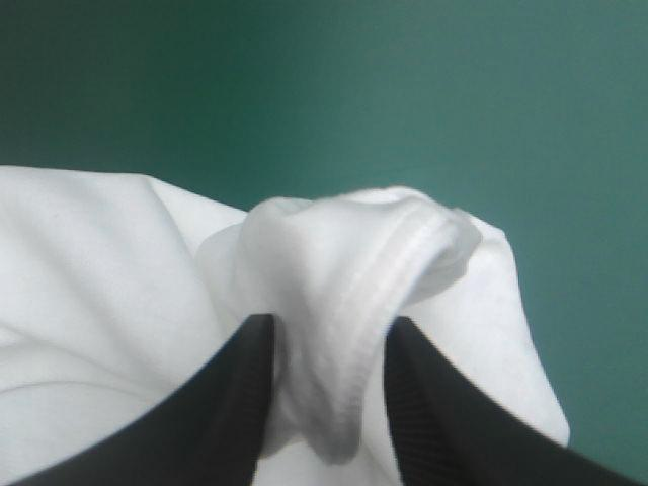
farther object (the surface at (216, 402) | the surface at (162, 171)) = the surface at (162, 171)
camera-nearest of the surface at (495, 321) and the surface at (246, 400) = the surface at (246, 400)
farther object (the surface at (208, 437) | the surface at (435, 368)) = the surface at (435, 368)
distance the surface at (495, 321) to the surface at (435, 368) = 11 centimeters
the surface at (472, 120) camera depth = 22 centimeters
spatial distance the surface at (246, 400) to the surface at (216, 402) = 1 centimeter
